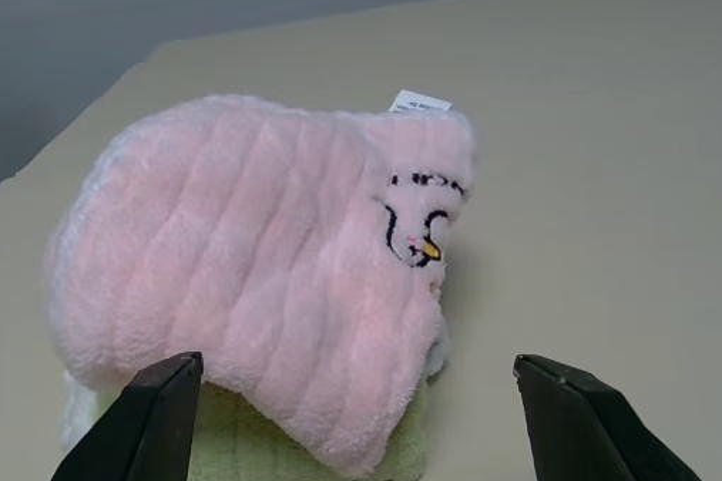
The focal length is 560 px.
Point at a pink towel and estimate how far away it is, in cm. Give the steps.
Location: (254, 234)
Opposite edges: (58, 228), (437, 300)
Span in the image = sqrt((437 - 58)^2 + (300 - 228)^2) = 386 px
Actual span ≈ 11.1 cm
Depth = focal length * actual span / span in the image = 560 * 11.1 / 386 = 16.1 cm
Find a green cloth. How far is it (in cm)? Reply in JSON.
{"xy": [241, 456], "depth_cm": 18.1}
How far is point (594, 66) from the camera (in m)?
0.508
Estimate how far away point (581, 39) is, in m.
0.587
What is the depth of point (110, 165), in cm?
15.6
